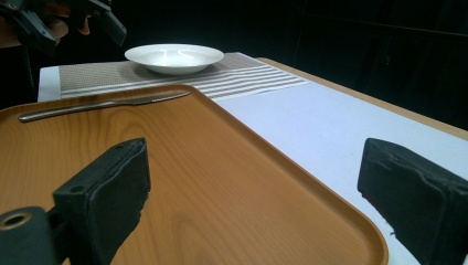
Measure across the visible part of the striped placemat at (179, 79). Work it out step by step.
Physical span ≈ 47.3 cm
Opposite edges: (60, 88), (287, 72)
Apparent span = √((287 - 60)² + (88 - 72)²) = 228 px
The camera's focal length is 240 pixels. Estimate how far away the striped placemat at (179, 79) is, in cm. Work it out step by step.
Distance from the camera = focal length × physical span / apparent span = 240 × 47.3 / 228 = 49.8 cm
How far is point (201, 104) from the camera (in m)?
0.38
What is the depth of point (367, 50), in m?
1.21
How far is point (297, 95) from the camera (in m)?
0.46
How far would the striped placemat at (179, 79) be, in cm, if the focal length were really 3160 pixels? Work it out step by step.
Distance from the camera = focal length × physical span / apparent span = 3160 × 47.3 / 228 = 655.6 cm
